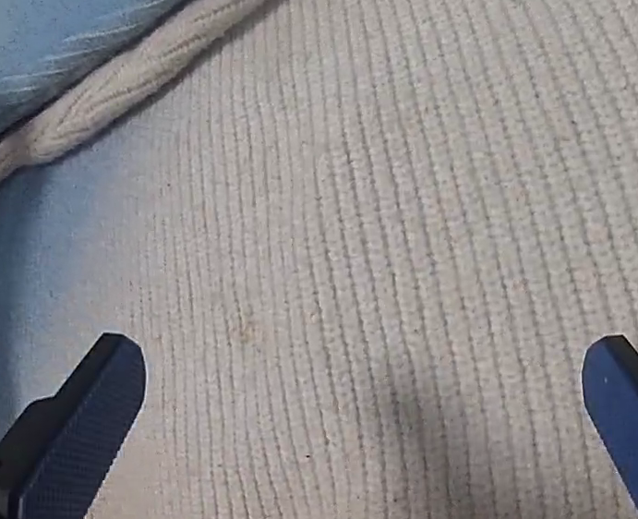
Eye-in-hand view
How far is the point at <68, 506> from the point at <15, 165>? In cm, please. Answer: My estimate is 34.8 cm.
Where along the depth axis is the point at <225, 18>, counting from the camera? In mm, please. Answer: About 247 mm from the camera.
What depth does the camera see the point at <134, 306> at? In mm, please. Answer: 258 mm.
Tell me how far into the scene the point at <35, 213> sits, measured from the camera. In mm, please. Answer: 351 mm from the camera.
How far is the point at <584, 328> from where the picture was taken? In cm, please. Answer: About 13.2 cm from the camera.
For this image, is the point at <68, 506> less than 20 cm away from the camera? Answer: Yes.
